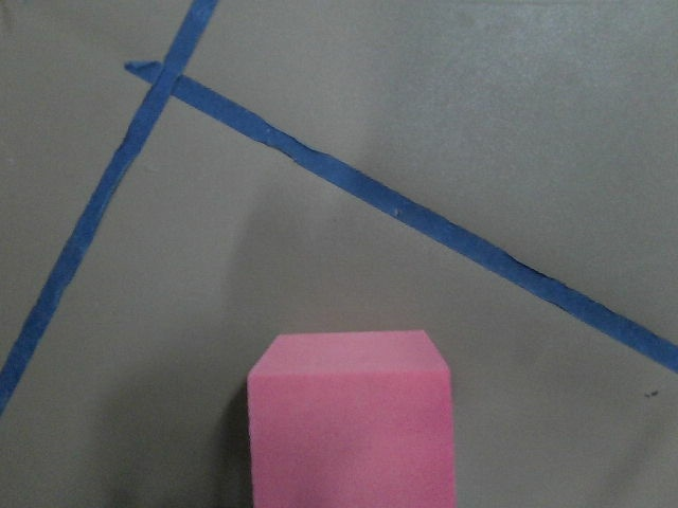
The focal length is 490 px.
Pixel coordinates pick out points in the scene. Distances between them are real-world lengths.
From the spot at pixel (439, 35) to the spot at pixel (510, 345) it is 0.13 m.
Seen from the camera, the spot at pixel (198, 342) lies at a depth of 0.21 m.
The range from the camera to the spot at pixel (10, 470) is 0.22 m.
The depth at the spot at pixel (516, 331) is 0.20 m.
In the real scene, the spot at pixel (228, 328) and the spot at pixel (10, 470) are separated by 0.12 m, point to point.
In this image, the depth of the spot at pixel (228, 328) is roughly 0.21 m.
In camera coordinates, the spot at pixel (510, 345) has a depth of 0.20 m.
